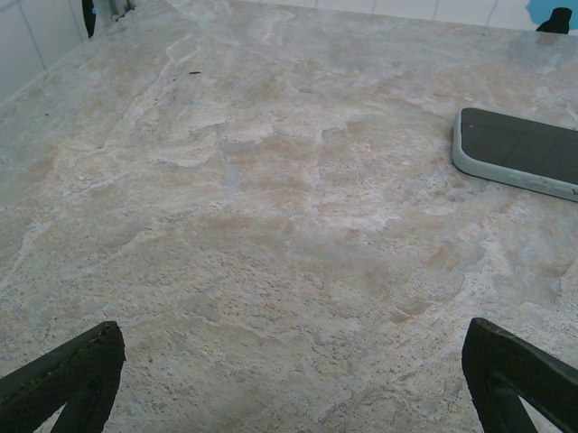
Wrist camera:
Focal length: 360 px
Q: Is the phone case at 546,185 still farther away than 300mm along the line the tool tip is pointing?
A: No.
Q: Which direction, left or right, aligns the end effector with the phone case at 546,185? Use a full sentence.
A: The phone case at 546,185 is positioned to the gripper's right.
